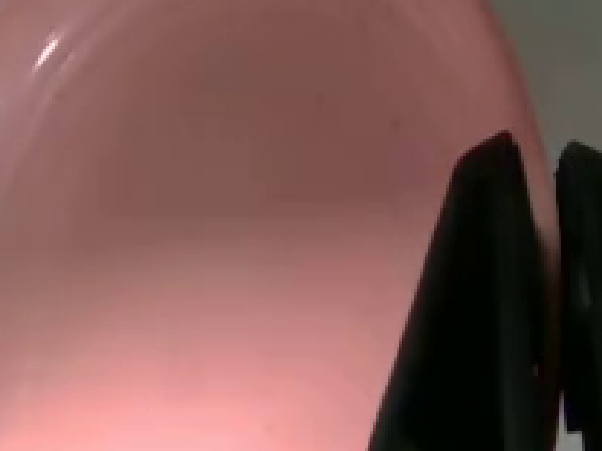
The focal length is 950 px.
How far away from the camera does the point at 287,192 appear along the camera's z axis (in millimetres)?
166

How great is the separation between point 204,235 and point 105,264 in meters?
0.02

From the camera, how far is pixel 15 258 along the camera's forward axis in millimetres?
200

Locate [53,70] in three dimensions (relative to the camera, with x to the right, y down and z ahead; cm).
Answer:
(-4.7, -3.0, 19.3)

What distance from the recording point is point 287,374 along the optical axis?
0.16m

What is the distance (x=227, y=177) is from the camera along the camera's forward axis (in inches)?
6.84

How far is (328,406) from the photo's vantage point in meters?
0.16

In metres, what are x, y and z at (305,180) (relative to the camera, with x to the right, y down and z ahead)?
(0.001, -0.008, 0.163)

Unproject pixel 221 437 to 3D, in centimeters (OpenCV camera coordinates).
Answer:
(-1.3, 3.8, 17.2)

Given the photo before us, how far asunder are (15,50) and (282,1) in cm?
6.2

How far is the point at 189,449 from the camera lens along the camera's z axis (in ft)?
0.58

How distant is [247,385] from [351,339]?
0.02 metres

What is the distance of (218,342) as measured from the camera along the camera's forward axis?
0.574 feet

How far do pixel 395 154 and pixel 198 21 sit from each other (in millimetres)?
48

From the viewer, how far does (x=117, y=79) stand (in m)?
0.19

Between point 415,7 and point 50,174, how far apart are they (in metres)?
0.09

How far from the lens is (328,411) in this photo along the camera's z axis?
0.518ft
